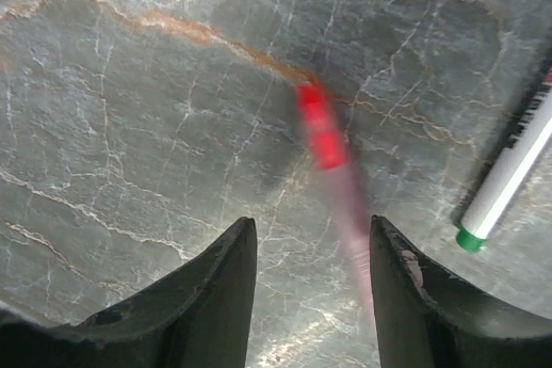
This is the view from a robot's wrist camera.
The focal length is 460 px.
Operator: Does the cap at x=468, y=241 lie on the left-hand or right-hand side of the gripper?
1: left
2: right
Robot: 2
